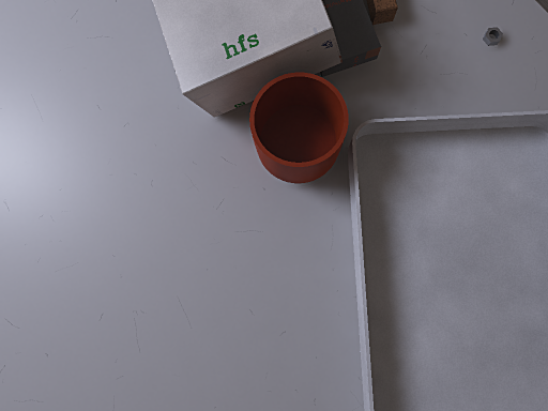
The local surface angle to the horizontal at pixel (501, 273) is 0°.
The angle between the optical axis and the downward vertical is 10°.
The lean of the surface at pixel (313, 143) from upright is 90°.
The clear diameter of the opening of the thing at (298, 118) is 1.9 inches.
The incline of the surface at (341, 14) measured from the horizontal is 0°.
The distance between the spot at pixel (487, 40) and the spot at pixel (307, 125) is 5.0 inches.
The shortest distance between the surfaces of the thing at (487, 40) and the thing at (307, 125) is 4.3 inches.
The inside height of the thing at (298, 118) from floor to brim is 1.6 inches.
